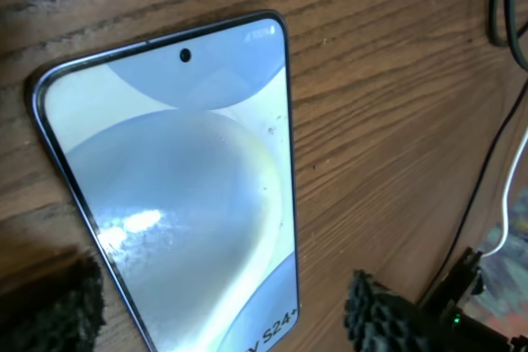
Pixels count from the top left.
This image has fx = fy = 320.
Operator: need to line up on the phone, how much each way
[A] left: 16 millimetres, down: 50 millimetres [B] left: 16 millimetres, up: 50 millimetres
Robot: B
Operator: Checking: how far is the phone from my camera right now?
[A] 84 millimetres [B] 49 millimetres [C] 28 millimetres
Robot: A
